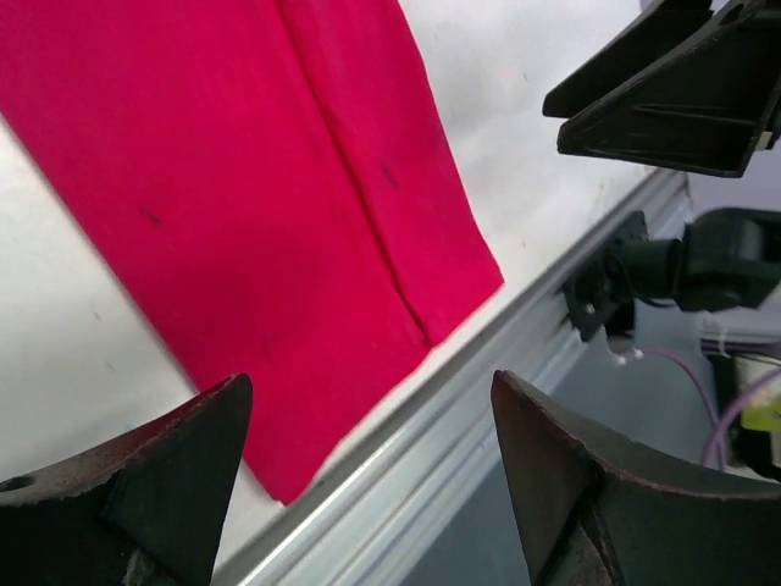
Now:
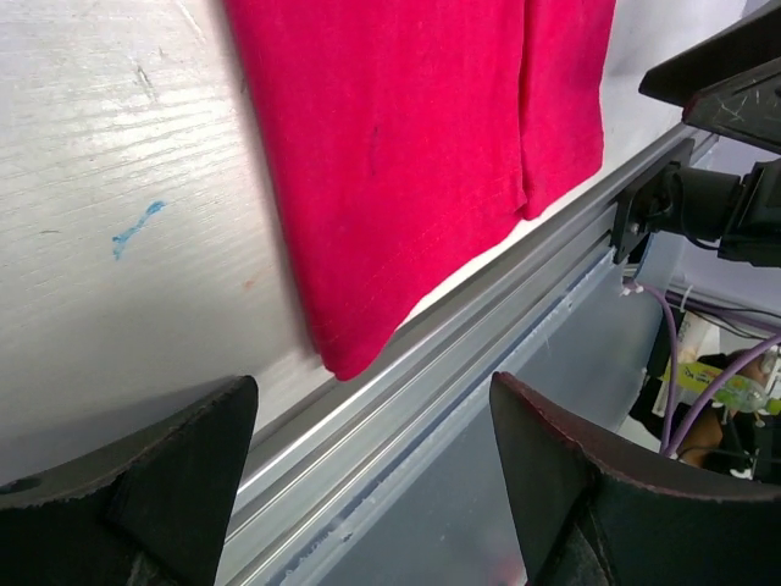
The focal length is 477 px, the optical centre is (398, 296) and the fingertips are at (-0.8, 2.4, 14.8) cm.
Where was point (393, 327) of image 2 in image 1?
[323, 460]
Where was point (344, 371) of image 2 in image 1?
[285, 499]
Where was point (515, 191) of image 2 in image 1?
[406, 333]
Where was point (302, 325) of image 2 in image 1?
[249, 471]
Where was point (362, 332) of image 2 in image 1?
[294, 469]
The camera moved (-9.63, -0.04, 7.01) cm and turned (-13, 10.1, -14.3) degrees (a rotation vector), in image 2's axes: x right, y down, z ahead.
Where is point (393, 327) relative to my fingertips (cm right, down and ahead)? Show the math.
Same point in image 1: (323, 460)
Lens distortion: small
Corrected for the turn = (323, 460) rotated by (13, -10.1, 14.3) degrees = (214, 318)
Parallax in x = 214 - 393 = -179 px
Pixels from centre = 214 - 398 = -184 px
Depth = (focal length * move right - pixels from centre * move ahead) / parallax = (477 * (-9.63) - (-184) * 7.01) / (-179) = (-4593.51 - (-1289.84)) / (-179) = -3303.67 / (-179) = 18.5 cm
Right of the camera = (x - centre x) * depth / focal length = (393 - 398) * 18.5 / 477 = -0.2 cm
Down from the camera = (y - centre y) * depth / focal length = (327 - 296) * 18.5 / 477 = 1.2 cm
Offset = (right, down, depth) - fingertips = (-0.2, 1.2, 18.5) - (-0.8, 2.4, 14.8) = (0.6, -1.2, 3.7) cm
Would the fingertips close on that exact spot? no
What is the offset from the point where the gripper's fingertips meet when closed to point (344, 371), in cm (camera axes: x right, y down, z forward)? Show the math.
Same point in image 1: (285, 499)
Lens distortion: small
Corrected for the turn = (285, 499) rotated by (13, -10.1, 14.3) degrees = (167, 346)
Parallax in x = 167 - 344 = -177 px
Pixels from centre = 167 - 398 = -231 px
Depth = (focal length * move right - pixels from centre * move ahead) / parallax = (477 * (-9.63) - (-231) * 7.01) / (-177) = (-4593.51 - (-1619.31)) / (-177) = -2974.2 / (-177) = 16.8 cm
Right of the camera = (x - centre x) * depth / focal length = (344 - 398) * 16.8 / 477 = -1.9 cm
Down from the camera = (y - centre y) * depth / focal length = (371 - 296) * 16.8 / 477 = 2.6 cm
Offset = (right, down, depth) - fingertips = (-1.9, 2.6, 16.8) - (-0.8, 2.4, 14.8) = (-1.1, 0.2, 2.0) cm
Would the fingertips close on that exact spot? maybe
